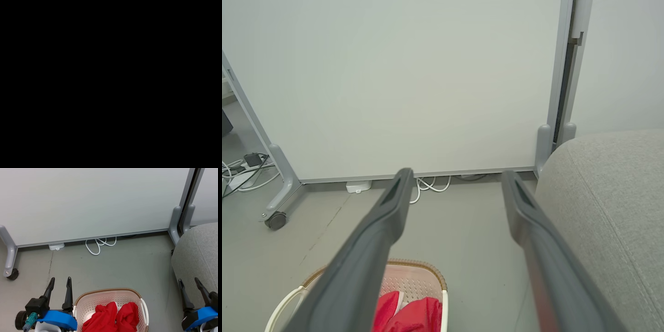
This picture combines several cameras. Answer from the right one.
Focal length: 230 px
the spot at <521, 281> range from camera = 553mm
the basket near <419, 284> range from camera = 485mm
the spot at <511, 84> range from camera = 649mm
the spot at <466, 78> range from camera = 653mm
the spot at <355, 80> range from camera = 687mm
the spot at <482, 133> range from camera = 749mm
